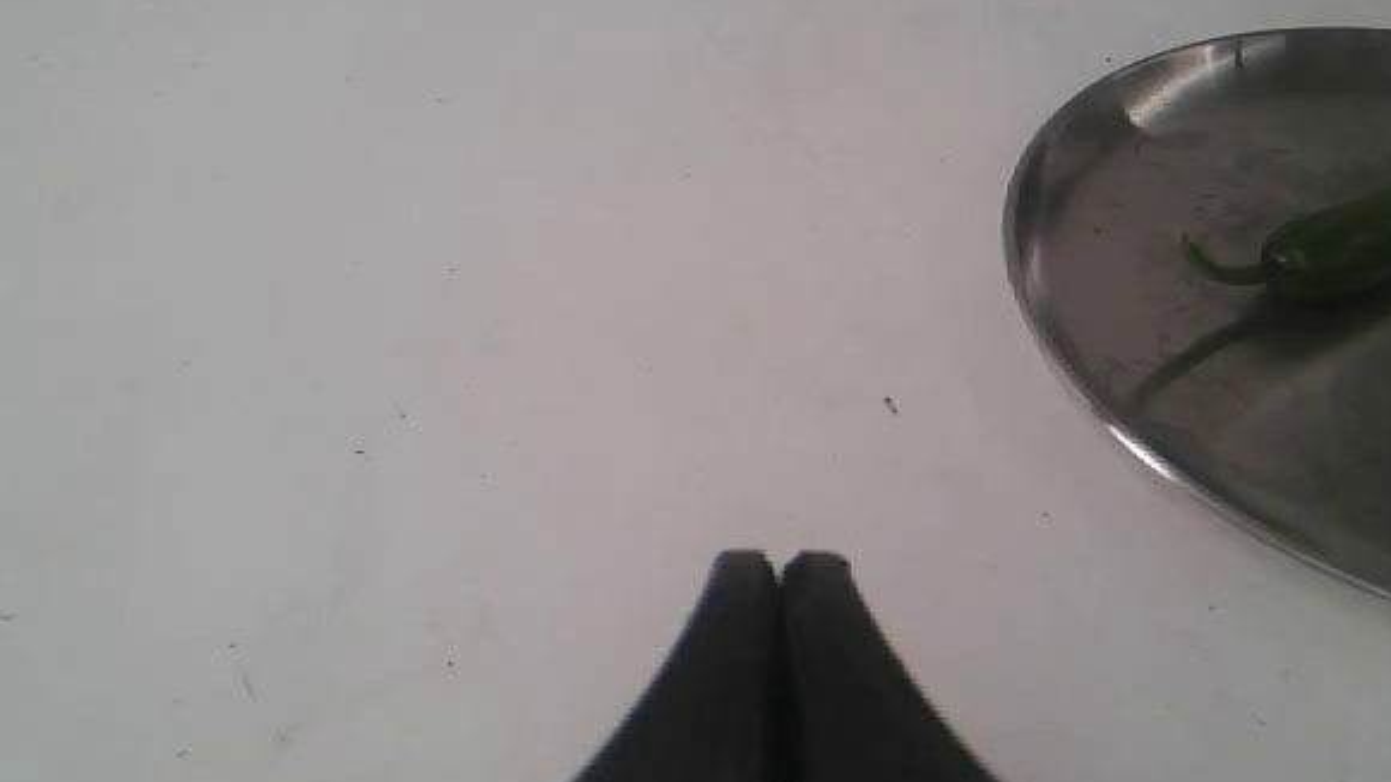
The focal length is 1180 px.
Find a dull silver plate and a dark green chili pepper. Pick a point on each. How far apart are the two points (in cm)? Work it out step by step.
Dull silver plate: pixel (1080, 296), depth ≈ 34.0 cm
Dark green chili pepper: pixel (1373, 231), depth ≈ 32.8 cm
Difference in the image plane ≈ 7.8 cm
Depth difference = 34.0 - 32.8 = 1.2 cm
Straight-line distance = sqrt(difference in the image plane^2 + depth difference^2) = sqrt(7.8^2 + 1.2^2) = 7.9 cm
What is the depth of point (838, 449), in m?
0.300
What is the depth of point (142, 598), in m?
0.273
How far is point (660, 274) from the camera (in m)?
0.358
